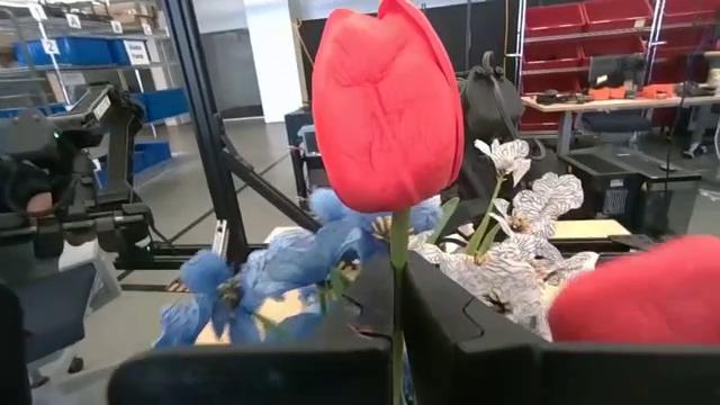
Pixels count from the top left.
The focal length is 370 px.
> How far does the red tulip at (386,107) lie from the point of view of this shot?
Close to 0.08 meters.
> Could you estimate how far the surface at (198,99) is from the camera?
Around 0.59 meters.
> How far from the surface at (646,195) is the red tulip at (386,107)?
It comes to 2.27 meters.
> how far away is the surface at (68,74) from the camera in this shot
I'd say 3.10 meters.
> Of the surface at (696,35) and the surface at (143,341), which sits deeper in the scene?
That's the surface at (696,35).
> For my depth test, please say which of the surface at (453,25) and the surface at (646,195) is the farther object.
The surface at (453,25), it's more distant.
